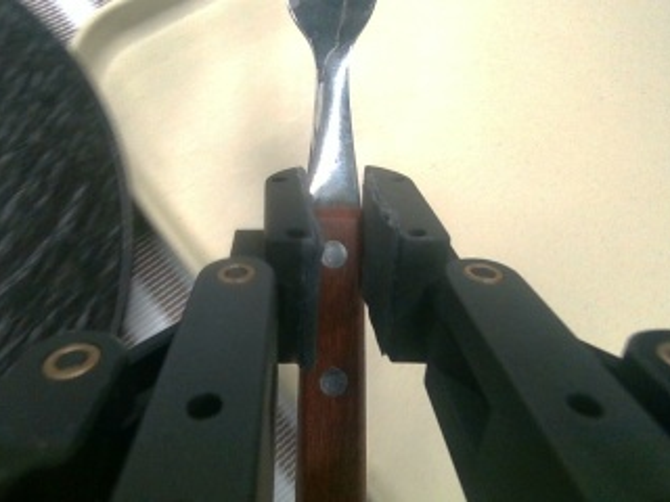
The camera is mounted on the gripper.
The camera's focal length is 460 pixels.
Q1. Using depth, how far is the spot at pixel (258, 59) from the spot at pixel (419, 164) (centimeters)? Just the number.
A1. 7.3

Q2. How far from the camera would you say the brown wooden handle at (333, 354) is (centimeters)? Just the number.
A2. 10.1

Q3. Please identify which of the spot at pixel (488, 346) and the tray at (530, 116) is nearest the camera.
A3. spot at pixel (488, 346)

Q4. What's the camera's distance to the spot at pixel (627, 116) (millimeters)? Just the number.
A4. 209

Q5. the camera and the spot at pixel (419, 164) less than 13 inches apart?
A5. yes

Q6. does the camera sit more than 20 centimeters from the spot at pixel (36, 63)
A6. no

